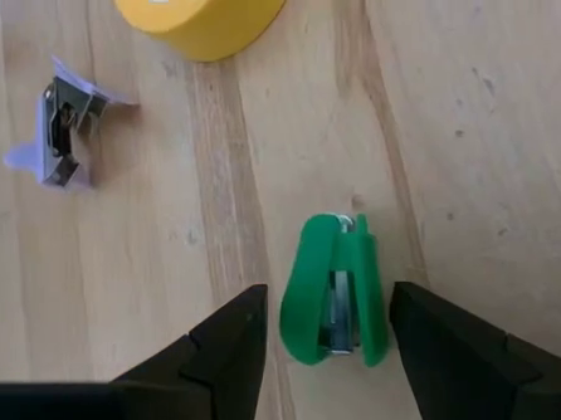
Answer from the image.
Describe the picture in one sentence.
Two black gripper fingers sit on either side of a small green and metal object on a wooden surface, with a purple and metal object and a round yellow item nearby.
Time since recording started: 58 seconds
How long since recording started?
58 seconds
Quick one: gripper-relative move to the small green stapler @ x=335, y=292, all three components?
right: 0.0 cm, up: 0.6 cm and back: 0.8 cm
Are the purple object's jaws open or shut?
Open
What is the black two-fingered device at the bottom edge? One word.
Gripper
